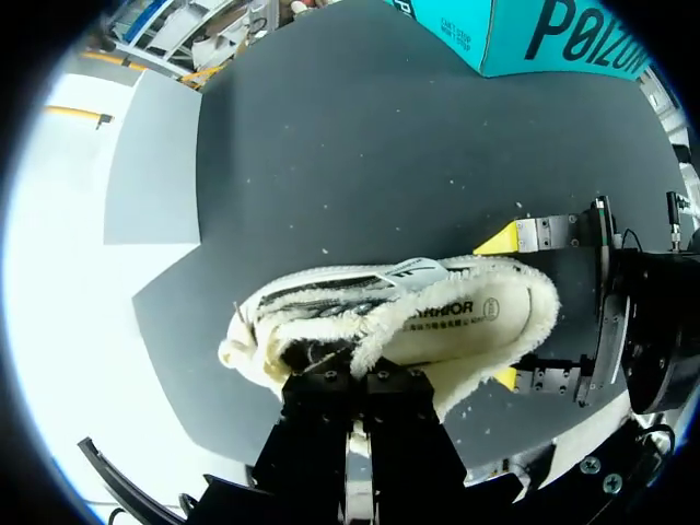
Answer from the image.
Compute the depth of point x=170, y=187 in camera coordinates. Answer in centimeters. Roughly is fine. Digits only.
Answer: 21
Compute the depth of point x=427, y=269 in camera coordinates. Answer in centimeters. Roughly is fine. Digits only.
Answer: 13
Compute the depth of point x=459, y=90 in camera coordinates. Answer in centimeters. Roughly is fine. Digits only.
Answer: 15
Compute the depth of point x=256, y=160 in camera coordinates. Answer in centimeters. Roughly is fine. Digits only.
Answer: 21
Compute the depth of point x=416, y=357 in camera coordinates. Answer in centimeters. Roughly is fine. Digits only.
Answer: 14
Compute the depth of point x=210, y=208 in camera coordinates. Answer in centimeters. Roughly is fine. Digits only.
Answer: 23
